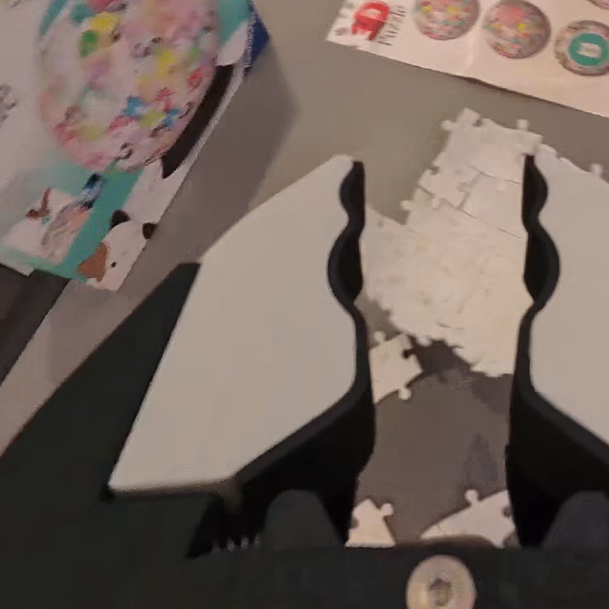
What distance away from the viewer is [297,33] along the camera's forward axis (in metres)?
0.371

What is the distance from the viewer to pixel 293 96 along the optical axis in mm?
364

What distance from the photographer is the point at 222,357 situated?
8.4 centimetres

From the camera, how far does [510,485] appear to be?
11.36 inches

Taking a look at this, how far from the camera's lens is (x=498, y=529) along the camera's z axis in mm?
286

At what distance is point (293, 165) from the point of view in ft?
1.164

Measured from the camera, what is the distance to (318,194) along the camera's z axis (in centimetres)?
11.0

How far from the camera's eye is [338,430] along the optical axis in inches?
2.93

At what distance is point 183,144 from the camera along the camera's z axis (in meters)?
0.355
